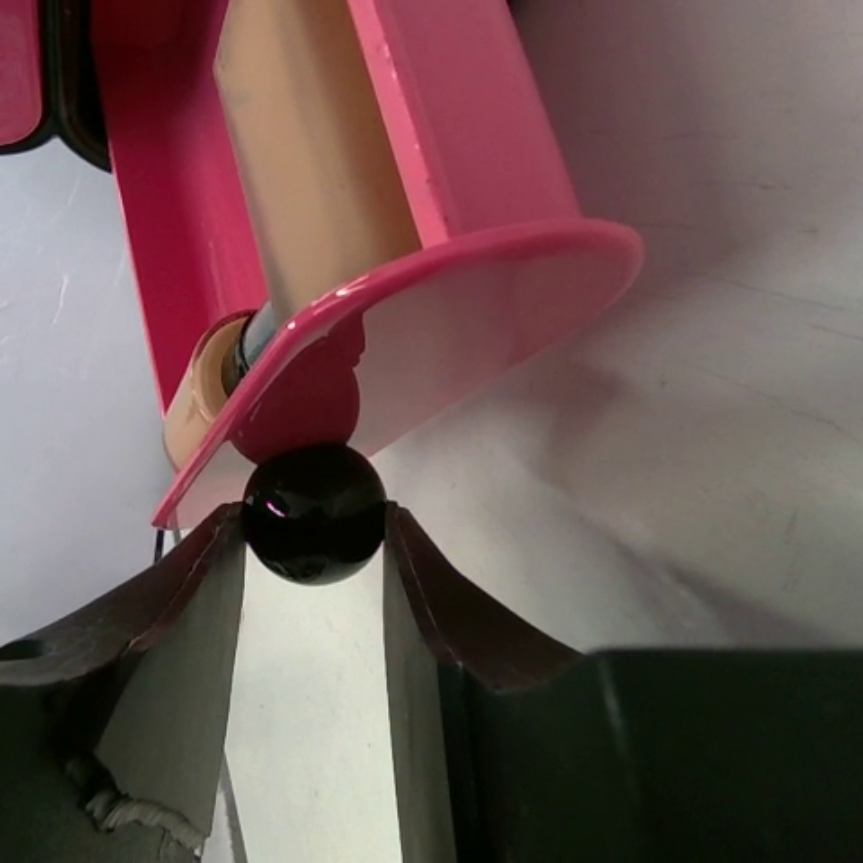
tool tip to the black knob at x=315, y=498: 1.5 centimeters
